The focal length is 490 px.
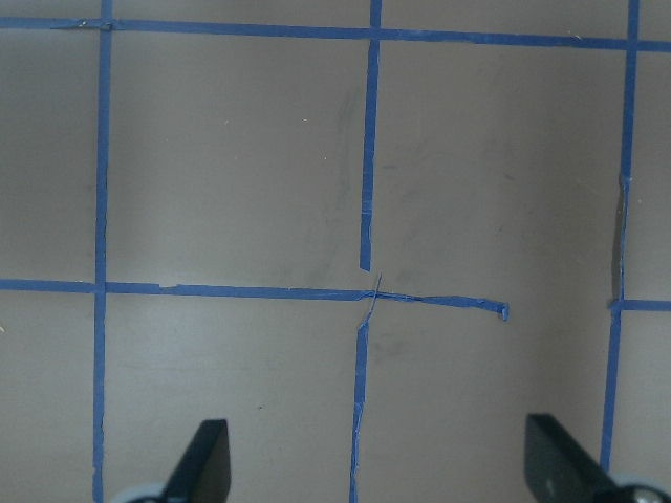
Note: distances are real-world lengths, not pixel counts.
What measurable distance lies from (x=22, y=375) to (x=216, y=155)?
0.275 m

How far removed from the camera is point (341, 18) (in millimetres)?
437

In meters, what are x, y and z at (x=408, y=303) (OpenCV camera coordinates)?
(0.066, 0.046, 0.452)

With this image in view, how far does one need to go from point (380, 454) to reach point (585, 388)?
204mm

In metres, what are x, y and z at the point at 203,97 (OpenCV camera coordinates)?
(-0.120, -0.141, 0.440)

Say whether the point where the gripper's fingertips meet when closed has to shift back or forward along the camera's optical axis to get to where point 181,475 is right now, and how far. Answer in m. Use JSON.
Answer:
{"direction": "back", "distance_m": 0.046}

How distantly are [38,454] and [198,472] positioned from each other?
1.457 feet

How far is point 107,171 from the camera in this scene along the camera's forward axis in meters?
0.443

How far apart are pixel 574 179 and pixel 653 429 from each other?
0.821 ft

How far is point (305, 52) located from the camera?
0.438 metres

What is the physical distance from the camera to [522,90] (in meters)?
0.441

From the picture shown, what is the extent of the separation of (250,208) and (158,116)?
0.381ft

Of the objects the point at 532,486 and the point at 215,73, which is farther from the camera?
the point at 215,73

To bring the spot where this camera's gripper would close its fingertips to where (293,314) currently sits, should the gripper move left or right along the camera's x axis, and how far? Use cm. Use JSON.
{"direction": "left", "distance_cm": 5.3}

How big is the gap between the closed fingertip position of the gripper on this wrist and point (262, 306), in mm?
302

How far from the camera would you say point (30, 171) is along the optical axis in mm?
443

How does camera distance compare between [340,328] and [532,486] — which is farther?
[340,328]

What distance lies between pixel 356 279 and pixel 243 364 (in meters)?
0.132

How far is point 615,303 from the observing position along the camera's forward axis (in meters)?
0.454

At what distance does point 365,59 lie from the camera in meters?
0.439

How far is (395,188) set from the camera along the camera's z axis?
17.56 inches

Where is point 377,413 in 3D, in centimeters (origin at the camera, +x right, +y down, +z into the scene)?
(3.9, 15.0, 45.8)

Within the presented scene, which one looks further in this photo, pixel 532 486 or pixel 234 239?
pixel 234 239

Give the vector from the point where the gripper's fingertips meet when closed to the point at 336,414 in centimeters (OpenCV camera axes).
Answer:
(-1.3, 9.4, 29.7)

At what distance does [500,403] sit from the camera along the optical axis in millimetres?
458
